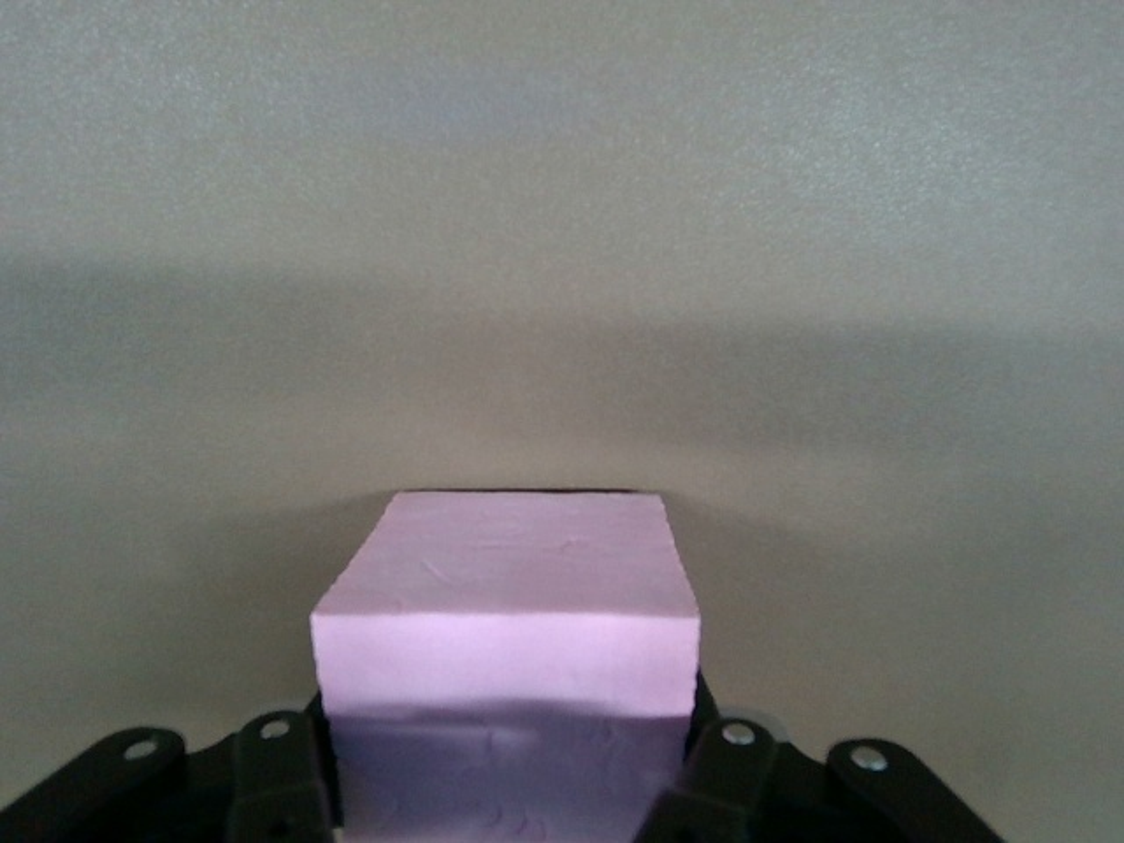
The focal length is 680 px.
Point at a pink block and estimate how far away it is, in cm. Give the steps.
Pixel: (504, 640)
Opposite edges: (317, 667), (696, 667)
Size in pixels = 696 − 317 = 379 px
Physical size ≈ 6.3 cm
Distance from the camera = focal length × physical size ÷ size in pixels = 680 × 6.3 ÷ 379 = 11.3 cm
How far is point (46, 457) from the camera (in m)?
0.156
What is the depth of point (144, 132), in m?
0.138
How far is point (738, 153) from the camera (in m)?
0.149
